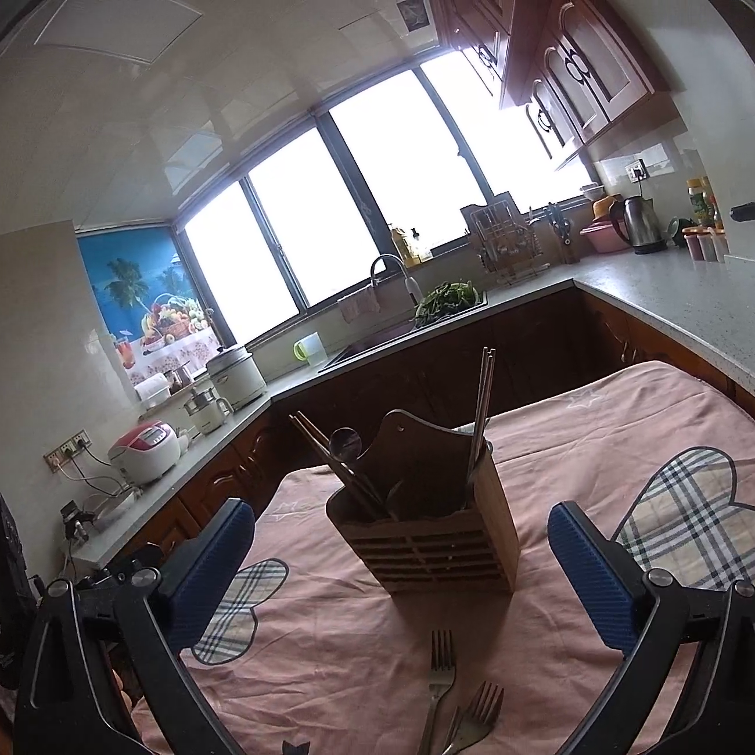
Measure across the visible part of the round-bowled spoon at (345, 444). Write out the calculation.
Real span ≈ 3.6 cm
Endpoints: (332, 433), (359, 455)
Span in the image = √((359 - 332)² + (455 - 433)²) = 35 px
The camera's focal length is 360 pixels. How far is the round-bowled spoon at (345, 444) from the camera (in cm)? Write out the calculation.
Distance = focal length · real span / span in the image = 360 · 3.6 / 35 = 37.0 cm
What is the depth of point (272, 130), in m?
1.684
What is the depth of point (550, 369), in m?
1.297
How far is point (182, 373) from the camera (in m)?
1.829
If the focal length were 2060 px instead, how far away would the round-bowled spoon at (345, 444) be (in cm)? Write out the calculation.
Distance = focal length · real span / span in the image = 2060 · 3.6 / 35 = 211.9 cm
